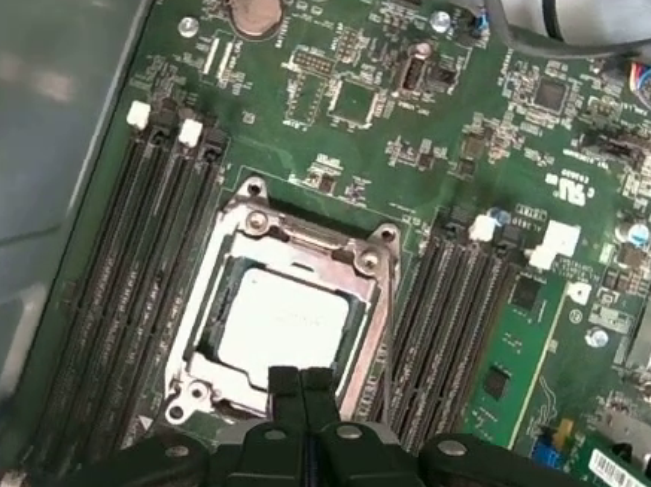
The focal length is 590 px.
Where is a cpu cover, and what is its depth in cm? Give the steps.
Pixel: (313, 234)
Edge pixels: (191, 292), (377, 355)
Span in the image = sqrt((377 - 191)^2 + (355 - 292)^2) = 196 px
Real span ≈ 7.7 cm
Distance = focal length * real span / span in the image = 590 * 7.7 / 196 = 23.2 cm
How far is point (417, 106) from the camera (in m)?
0.236
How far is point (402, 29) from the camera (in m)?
0.237
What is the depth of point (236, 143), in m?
0.235
